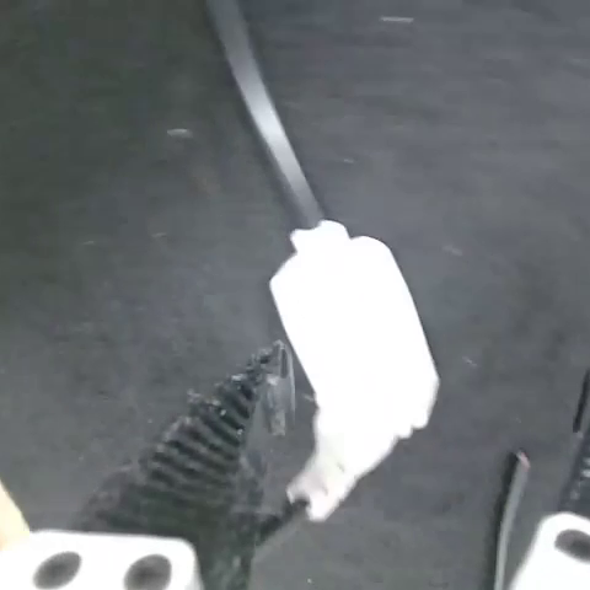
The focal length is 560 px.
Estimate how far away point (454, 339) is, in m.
0.170
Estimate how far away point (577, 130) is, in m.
0.141
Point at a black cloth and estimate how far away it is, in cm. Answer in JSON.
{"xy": [541, 148], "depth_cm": 14.3}
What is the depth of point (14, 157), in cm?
14.5
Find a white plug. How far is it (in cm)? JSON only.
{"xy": [350, 350], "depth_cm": 16.9}
